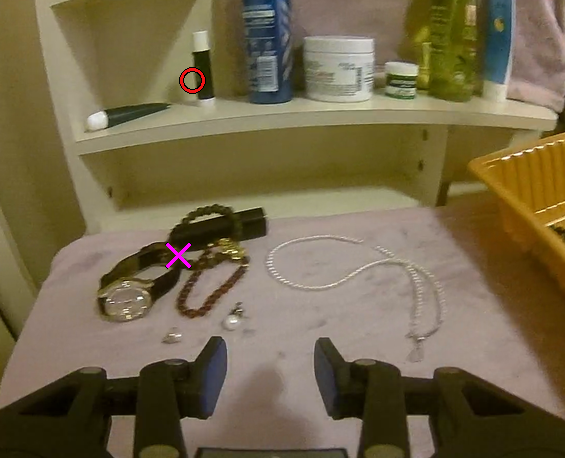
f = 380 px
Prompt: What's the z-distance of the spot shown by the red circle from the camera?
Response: The spot shown by the red circle sits about 346 mm away.

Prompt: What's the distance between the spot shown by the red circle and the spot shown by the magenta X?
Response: Estimated: 182 mm.

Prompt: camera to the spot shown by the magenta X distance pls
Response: It's roughly 269 mm from the lens.

